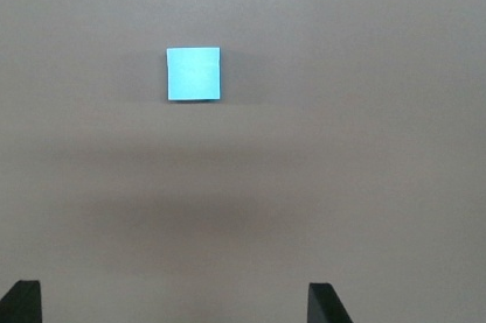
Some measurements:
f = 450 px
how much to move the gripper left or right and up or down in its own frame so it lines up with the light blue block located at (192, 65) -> Left: 0.2 inches, up: 3.7 inches.
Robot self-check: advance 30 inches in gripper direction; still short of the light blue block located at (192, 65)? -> No.
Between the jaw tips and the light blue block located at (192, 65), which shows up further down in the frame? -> The jaw tips.
